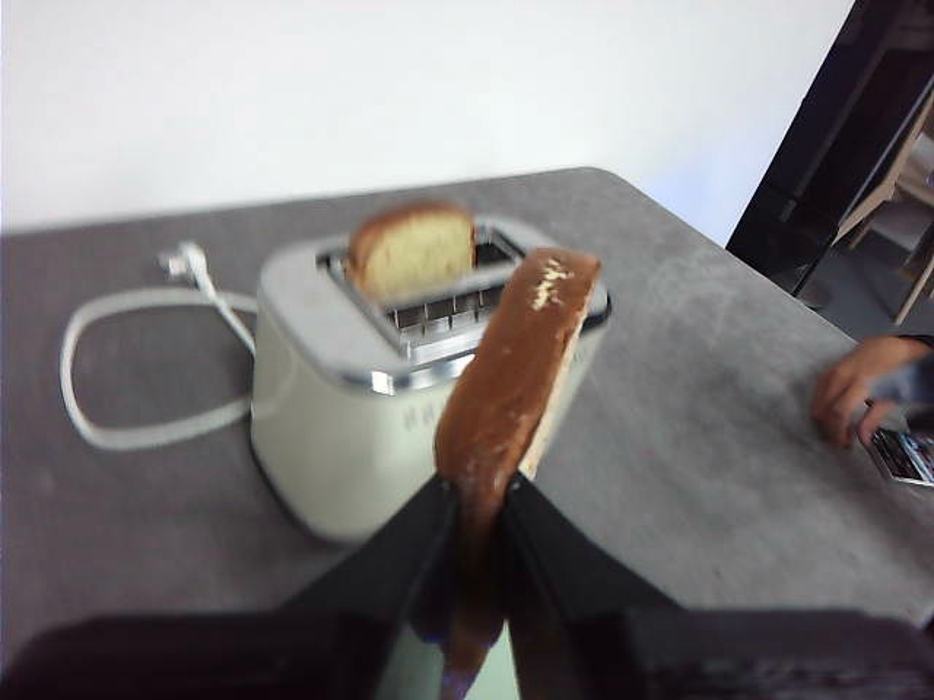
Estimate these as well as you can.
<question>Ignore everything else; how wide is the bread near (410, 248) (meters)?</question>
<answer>0.061 meters</answer>
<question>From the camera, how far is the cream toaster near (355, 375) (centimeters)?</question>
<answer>38.2 centimeters</answer>
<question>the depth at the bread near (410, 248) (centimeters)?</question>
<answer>46.4 centimeters</answer>
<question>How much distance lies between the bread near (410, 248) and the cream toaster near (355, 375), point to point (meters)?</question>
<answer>0.121 meters</answer>
